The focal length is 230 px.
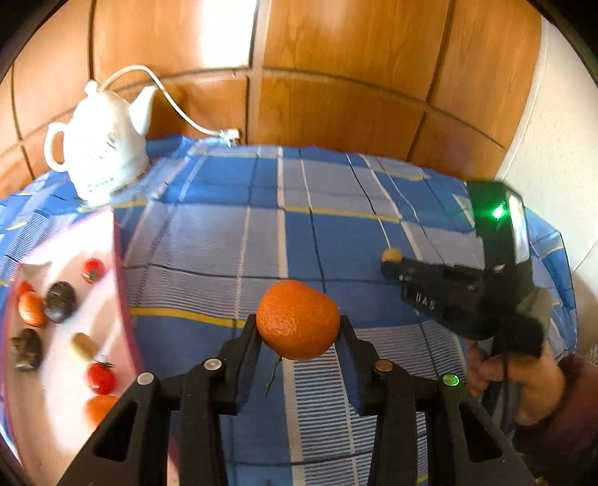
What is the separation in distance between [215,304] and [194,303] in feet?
0.06

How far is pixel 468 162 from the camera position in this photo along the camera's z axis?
483mm

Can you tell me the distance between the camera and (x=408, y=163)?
0.47 m

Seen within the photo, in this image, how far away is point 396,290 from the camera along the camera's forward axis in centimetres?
22.1

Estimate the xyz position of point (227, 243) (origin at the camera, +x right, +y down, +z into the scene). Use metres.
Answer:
(-0.073, -0.018, 0.231)

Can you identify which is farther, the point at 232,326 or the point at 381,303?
the point at 381,303

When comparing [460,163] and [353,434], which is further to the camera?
[460,163]

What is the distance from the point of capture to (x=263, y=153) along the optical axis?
1.275ft

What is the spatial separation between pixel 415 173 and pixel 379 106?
167 mm

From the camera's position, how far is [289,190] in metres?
0.31

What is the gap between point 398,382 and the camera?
0.07 meters

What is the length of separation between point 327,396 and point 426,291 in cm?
10.3

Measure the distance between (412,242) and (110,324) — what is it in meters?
0.35

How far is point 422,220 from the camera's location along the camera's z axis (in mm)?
318

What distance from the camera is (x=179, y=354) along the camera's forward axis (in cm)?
14.5

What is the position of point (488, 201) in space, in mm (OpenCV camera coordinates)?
(114, -35, 98)

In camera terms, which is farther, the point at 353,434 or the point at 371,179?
the point at 371,179
